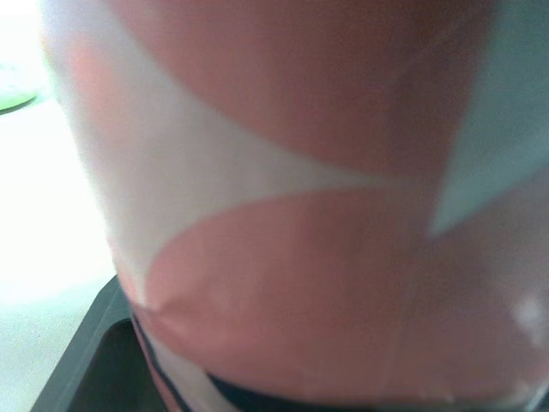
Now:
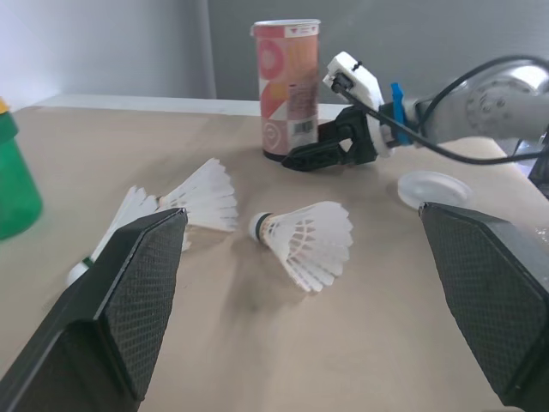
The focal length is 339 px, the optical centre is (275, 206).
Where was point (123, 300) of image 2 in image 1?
on the gripper
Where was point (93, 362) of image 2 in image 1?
on the gripper
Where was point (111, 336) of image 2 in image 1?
on the gripper
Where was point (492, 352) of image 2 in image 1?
on the gripper
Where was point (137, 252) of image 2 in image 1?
on the gripper
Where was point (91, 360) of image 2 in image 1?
on the gripper
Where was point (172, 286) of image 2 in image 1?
on the gripper
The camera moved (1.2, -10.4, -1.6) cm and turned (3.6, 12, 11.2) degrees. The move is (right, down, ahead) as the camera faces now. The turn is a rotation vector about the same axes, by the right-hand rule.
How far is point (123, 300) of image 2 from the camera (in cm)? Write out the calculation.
Same point in image 1: it moves with the camera, so can't triangulate
Estimated depth ~ 6.2 cm
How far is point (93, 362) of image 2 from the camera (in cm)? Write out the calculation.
Same point in image 1: it moves with the camera, so can't triangulate
Estimated depth ~ 5.8 cm
